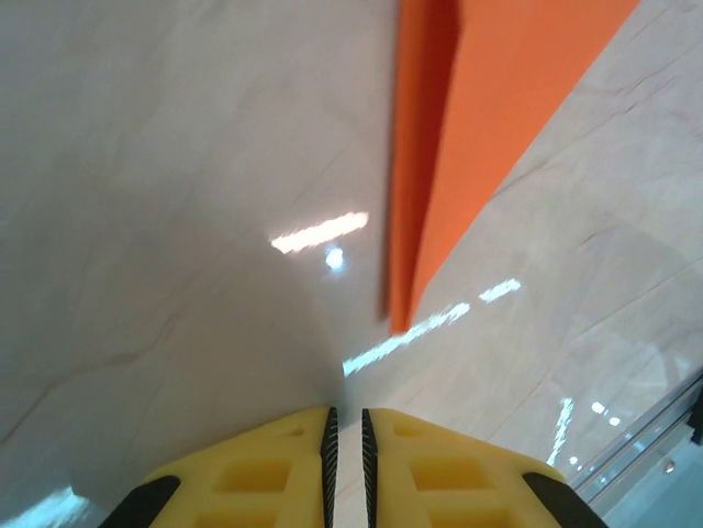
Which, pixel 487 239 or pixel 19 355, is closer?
pixel 19 355

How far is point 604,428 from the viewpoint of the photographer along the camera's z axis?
201 millimetres

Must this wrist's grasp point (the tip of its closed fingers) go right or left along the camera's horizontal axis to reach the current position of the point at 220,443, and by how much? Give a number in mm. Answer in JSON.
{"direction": "left", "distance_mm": 22}

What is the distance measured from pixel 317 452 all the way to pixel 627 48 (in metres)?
0.111

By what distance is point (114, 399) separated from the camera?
65mm

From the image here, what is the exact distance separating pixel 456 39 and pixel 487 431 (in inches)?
4.50

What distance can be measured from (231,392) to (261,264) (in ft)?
0.080

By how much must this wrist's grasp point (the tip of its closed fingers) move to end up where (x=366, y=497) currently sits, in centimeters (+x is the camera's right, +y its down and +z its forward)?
(0.5, 2.5, 1.8)

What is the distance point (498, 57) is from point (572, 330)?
0.099m

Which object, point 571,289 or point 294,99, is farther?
point 571,289

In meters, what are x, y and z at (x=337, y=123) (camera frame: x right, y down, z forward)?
(-0.001, -0.022, 0.067)

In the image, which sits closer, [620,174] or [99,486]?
[99,486]

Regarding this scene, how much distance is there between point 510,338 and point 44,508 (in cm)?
10.9

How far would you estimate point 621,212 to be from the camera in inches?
5.02

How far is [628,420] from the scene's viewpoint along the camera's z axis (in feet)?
0.713

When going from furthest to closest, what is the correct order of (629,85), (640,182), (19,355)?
(640,182) > (629,85) > (19,355)

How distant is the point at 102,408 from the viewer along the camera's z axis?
64 mm

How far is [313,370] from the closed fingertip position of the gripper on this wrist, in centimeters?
1.8

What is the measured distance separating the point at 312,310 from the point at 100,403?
0.036 m

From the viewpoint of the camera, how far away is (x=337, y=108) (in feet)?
0.217

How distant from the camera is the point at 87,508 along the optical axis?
0.070 m

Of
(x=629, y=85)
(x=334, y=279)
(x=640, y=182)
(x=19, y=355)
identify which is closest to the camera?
(x=19, y=355)

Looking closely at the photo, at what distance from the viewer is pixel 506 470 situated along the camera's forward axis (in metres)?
0.063

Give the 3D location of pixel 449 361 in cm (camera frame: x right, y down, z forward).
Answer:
(2.6, 2.4, 10.9)

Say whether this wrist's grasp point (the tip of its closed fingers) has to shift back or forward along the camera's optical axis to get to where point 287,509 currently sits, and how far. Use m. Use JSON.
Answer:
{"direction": "back", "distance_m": 0.038}

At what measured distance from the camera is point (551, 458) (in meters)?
0.177

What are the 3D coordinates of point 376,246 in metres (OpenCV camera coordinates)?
(0.006, -0.003, 0.081)
